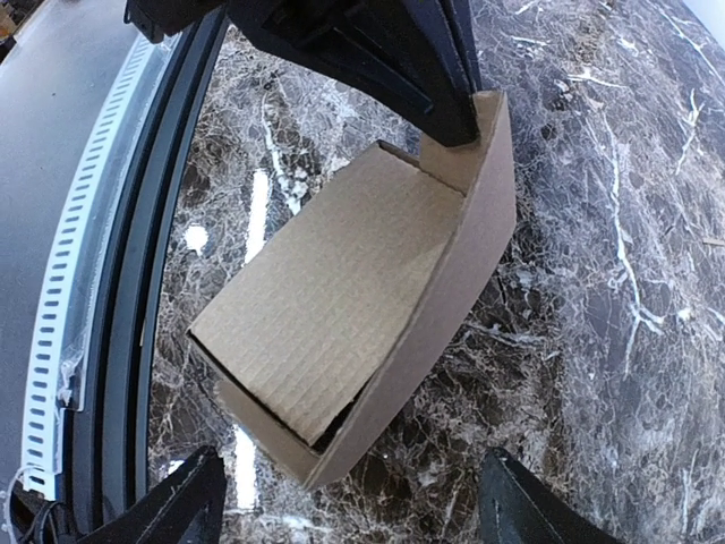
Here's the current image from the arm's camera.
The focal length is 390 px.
1. Tell me the distance from the viewpoint to the spot at pixel (500, 263). A rough figure will do. Use a full sentence.
The estimated depth of the spot at pixel (500, 263) from the camera is 239 mm.
2. Please report the distance between the lens and the spot at pixel (651, 398). A rough figure will do. Use a full sentence.
The z-distance from the camera to the spot at pixel (651, 398) is 196 mm.
3. At what distance from the camera does the spot at pixel (237, 360) appear? A rough figure will do. Use a full sentence.
Seen from the camera, the spot at pixel (237, 360) lies at a depth of 123 mm.
4. Identify whichever of the spot at pixel (146, 169) and the spot at pixel (103, 507) lies farther from the camera. Use a full sentence.
In this photo, of the spot at pixel (146, 169) and the spot at pixel (103, 507), the more distant one is the spot at pixel (146, 169).
5. What distance separates the spot at pixel (103, 507) from the spot at pixel (237, 360)? A rough figure will do. Use a full sentence.
The distance from the spot at pixel (103, 507) to the spot at pixel (237, 360) is 201 mm.
6. How much distance separates the camera from the spot at pixel (649, 64)? A rough figure will do. Use a full sentence.
Seen from the camera, the spot at pixel (649, 64) lies at a depth of 307 mm.
7. Compute the norm of the vector from the spot at pixel (651, 398) to the spot at pixel (146, 169). A rough figure will do. Use a full sentence.
The Euclidean distance from the spot at pixel (651, 398) to the spot at pixel (146, 169) measures 421 mm.
